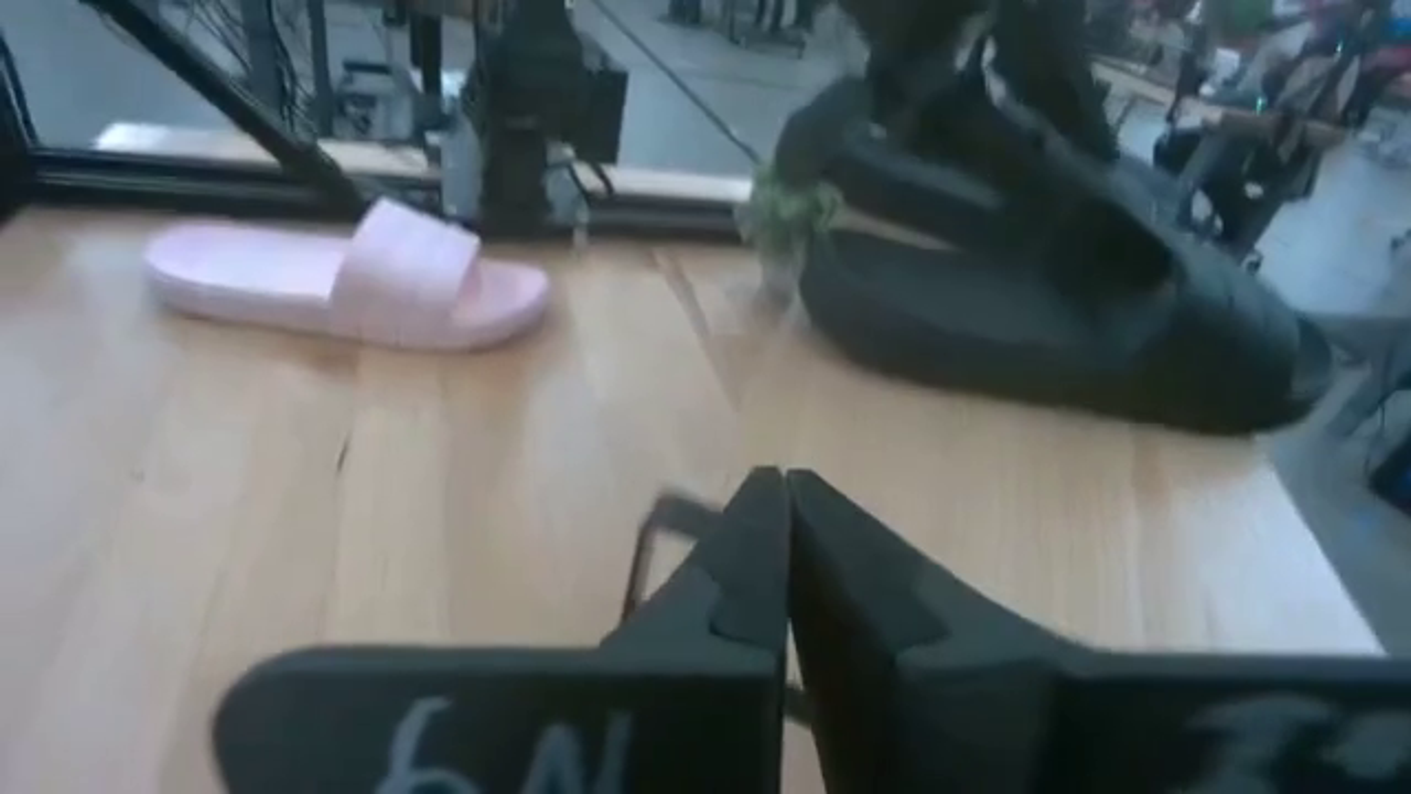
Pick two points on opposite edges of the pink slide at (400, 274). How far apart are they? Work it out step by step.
Actual span ≈ 25.0 cm
Edges: (158, 236), (545, 297)
Span in pixels = √((545 − 158)² + (297 − 236)²) = 392 px
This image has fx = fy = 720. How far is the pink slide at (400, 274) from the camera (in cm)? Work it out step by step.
Depth = focal length × actual span ÷ span in pixels = 720 × 25.0 ÷ 392 = 45.9 cm
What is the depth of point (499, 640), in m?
0.31
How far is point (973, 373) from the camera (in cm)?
27.7
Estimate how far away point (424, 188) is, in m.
0.64
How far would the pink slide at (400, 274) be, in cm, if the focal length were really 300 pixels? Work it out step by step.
Depth = focal length × actual span ÷ span in pixels = 300 × 25.0 ÷ 392 = 19.1 cm
